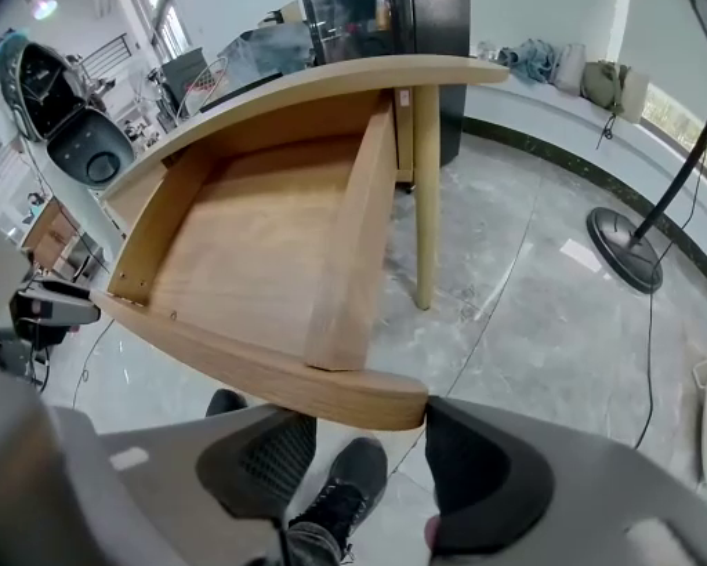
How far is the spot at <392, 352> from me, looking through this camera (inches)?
18
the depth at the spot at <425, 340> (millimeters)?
458
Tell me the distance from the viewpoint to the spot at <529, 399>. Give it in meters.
0.33
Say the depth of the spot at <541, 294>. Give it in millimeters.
445
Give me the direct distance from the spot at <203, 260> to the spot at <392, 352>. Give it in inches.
16
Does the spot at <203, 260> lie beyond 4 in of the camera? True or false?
true
